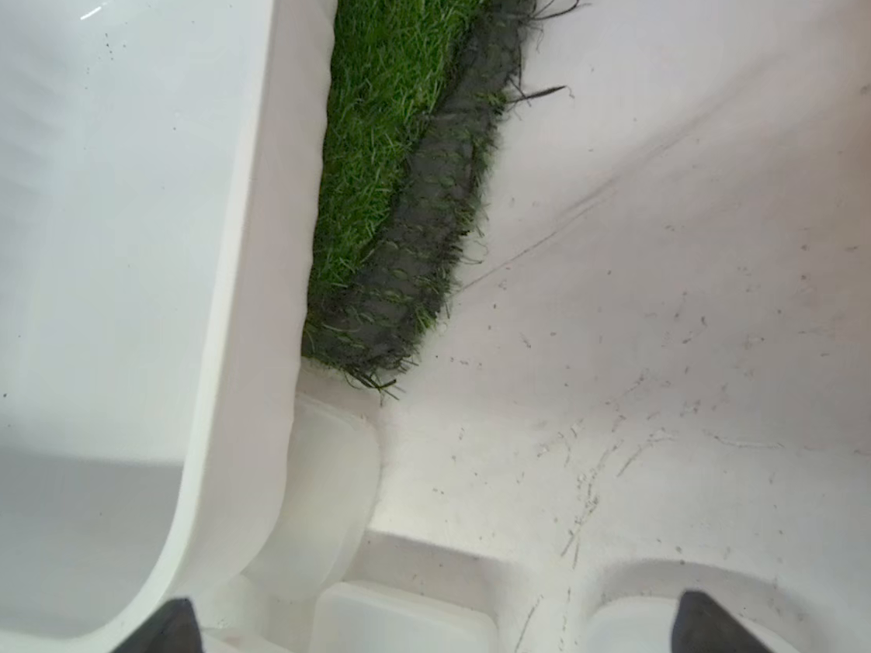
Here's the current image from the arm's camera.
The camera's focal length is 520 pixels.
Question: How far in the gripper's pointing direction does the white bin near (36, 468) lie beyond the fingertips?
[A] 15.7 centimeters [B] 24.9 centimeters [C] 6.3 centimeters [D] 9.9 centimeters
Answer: A

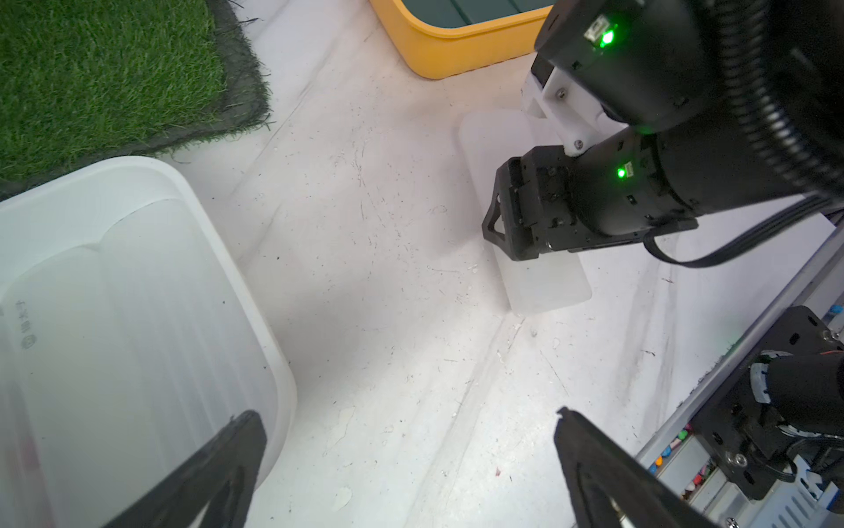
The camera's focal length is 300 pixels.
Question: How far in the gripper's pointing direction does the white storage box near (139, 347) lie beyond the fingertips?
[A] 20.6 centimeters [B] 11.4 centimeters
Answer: B

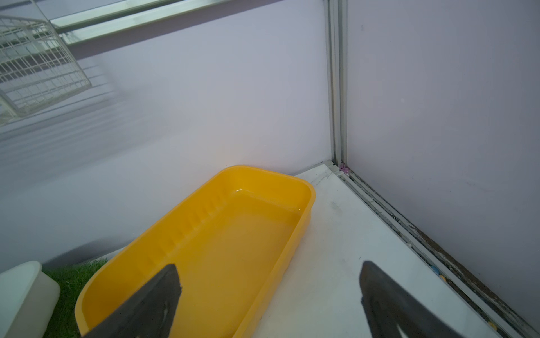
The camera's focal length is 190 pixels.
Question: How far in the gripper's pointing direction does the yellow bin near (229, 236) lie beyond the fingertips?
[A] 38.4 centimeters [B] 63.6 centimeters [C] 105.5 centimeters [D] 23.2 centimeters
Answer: D

